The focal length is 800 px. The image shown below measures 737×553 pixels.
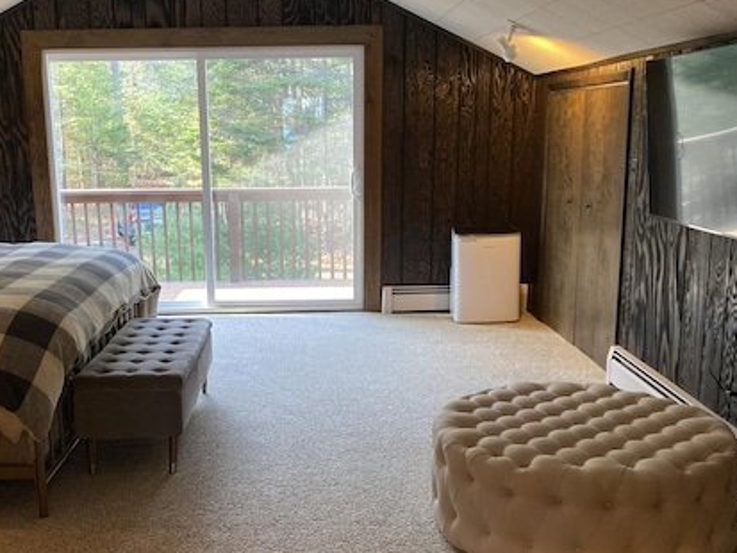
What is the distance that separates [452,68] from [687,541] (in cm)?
399

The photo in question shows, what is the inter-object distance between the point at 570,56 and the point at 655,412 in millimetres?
2552

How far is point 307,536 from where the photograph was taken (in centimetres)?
272

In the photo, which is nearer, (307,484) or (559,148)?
(307,484)

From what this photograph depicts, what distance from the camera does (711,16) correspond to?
10.2 feet

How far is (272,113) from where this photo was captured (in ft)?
19.3

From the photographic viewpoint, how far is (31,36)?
17.9 ft

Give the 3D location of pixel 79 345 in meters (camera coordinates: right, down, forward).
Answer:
(-1.14, 0.27, 3.06)

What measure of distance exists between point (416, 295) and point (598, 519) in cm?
365

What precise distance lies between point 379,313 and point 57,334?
128 inches

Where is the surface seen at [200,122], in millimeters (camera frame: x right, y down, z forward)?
(-1220, -1119, 5743)

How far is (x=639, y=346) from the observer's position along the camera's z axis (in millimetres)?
4144

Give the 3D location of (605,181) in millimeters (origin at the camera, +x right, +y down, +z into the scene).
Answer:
(1309, -527, 4566)

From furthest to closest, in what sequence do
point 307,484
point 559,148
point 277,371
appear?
point 559,148 → point 277,371 → point 307,484

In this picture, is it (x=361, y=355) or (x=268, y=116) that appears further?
(x=268, y=116)

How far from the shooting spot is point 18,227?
224 inches

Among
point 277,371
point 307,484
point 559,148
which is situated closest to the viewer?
point 307,484

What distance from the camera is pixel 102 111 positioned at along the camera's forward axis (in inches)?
233

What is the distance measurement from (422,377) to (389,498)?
1.47m

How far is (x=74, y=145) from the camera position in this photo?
5951 mm

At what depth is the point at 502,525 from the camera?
2.45 meters

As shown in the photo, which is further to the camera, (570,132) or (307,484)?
(570,132)

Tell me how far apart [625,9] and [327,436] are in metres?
2.22
